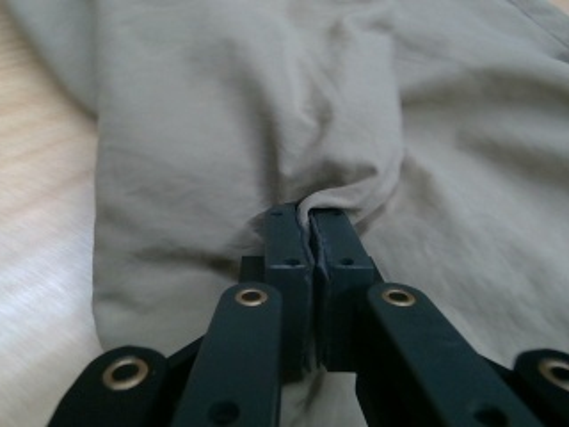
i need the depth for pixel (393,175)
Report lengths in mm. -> Around 118 mm.
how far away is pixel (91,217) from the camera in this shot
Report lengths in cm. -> Close to 9.4 cm.
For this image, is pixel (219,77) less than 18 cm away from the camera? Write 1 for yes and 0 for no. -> 1
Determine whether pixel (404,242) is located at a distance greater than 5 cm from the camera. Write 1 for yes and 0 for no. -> 1
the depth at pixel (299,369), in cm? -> That's 7.7 cm.
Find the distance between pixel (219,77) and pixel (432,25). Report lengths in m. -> That's roughly 0.111 m.
